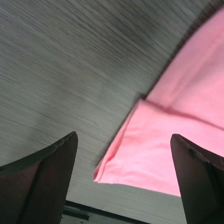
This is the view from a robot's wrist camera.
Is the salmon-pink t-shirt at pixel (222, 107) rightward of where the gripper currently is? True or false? True.
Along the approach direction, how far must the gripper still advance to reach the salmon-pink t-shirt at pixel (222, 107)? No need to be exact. Only counting the approach direction, the salmon-pink t-shirt at pixel (222, 107) is forward of the fingertip plane by 4 cm.
